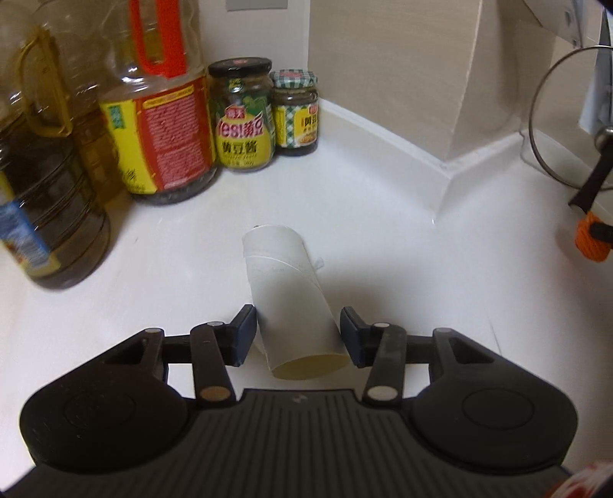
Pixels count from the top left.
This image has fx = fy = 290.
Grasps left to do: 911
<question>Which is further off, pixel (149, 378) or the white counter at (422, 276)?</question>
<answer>white counter at (422, 276)</answer>
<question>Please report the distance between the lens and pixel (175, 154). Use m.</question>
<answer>0.236</answer>
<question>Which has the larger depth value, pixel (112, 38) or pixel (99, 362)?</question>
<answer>pixel (112, 38)</answer>
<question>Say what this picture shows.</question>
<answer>A black two-fingered gripper reaches around a white cylindrical object on a white counter, with bottles and jars behind it.</answer>
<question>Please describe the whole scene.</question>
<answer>A white counter holds a pale cylindrical object lying between the two black fingers of a gripper. Large plastic bottles with handles and two labelled jars stand at the back left. At the right edge there is a round rim and a small orange item near a wall corner.</answer>
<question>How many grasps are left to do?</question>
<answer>911 grasps</answer>
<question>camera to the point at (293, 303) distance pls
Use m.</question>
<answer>0.148</answer>
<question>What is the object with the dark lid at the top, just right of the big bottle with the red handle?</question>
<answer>A glass jar with a colourful label</answer>
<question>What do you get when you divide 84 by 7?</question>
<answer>Dividing 84 by 7 gives 12.</answer>
